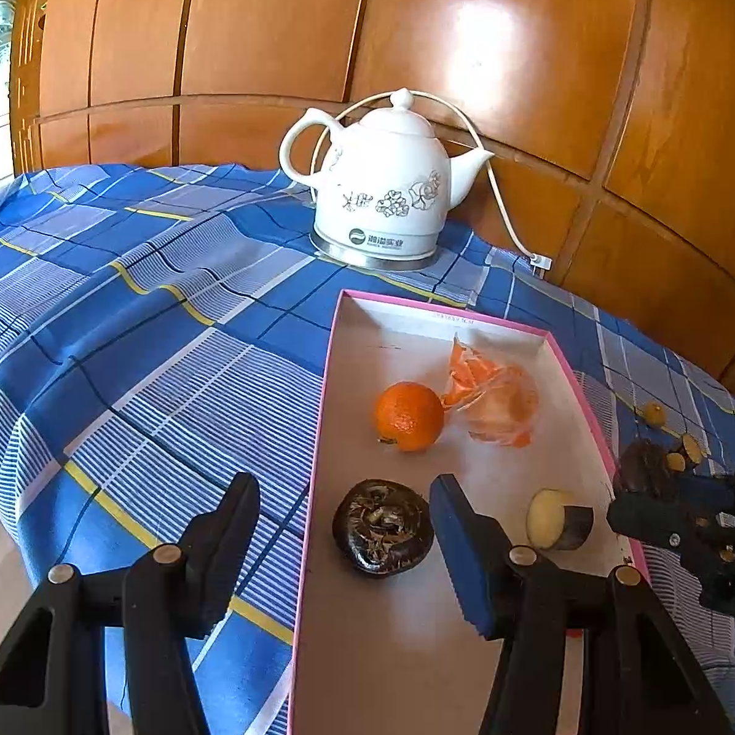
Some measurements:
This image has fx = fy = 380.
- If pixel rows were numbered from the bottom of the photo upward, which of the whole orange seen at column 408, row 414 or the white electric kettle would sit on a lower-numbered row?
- the whole orange
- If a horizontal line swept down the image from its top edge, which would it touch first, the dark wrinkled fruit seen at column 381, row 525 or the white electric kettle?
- the white electric kettle
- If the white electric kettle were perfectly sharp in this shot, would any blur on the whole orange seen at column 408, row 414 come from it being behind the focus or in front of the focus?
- in front of the focus
